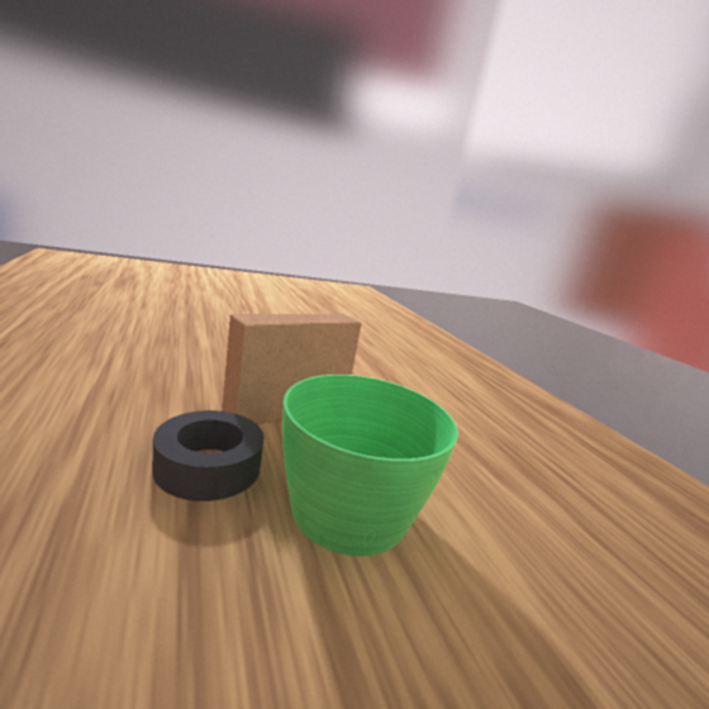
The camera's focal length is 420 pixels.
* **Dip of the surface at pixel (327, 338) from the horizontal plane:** 90 degrees
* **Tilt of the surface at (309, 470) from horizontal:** 82 degrees
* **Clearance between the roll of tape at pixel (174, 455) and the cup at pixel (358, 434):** 1.6 cm
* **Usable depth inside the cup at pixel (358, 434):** 5.0 cm
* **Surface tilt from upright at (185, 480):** 0 degrees
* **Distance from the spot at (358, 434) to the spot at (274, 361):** 7.0 cm
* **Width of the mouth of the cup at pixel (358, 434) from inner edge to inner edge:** 7.6 cm
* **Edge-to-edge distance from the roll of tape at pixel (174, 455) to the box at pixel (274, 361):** 1.4 cm
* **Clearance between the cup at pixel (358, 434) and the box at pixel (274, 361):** 5.1 cm
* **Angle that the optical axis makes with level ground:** 19 degrees
